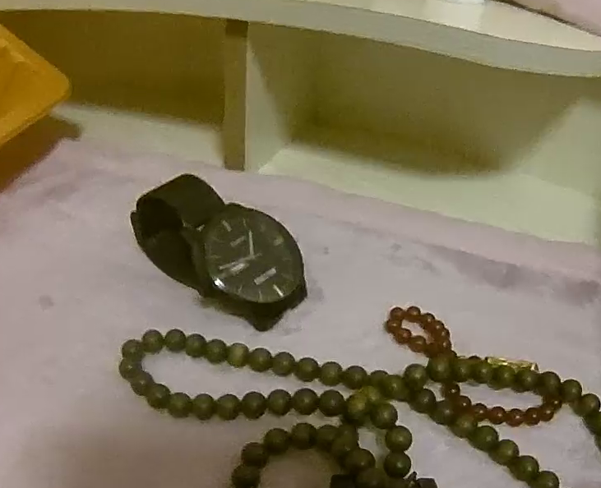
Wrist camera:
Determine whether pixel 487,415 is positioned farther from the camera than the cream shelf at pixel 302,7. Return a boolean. false
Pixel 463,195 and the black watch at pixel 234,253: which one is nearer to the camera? the black watch at pixel 234,253
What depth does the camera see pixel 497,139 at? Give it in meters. 0.338 meters
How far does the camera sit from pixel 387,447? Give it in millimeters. 175 millimeters
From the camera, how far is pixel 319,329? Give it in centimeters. 22.1 centimeters
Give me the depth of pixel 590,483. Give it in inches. 6.4 inches
